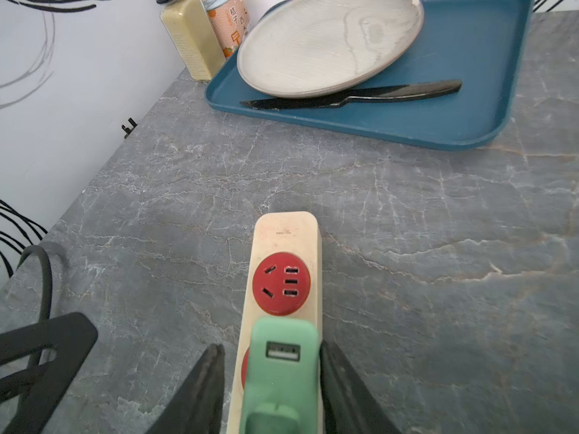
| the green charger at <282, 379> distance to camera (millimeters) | 83 |
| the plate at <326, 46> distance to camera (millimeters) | 290 |
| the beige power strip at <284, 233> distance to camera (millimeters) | 167 |
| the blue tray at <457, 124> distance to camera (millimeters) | 209 |
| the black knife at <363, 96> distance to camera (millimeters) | 242 |
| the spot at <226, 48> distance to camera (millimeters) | 340 |
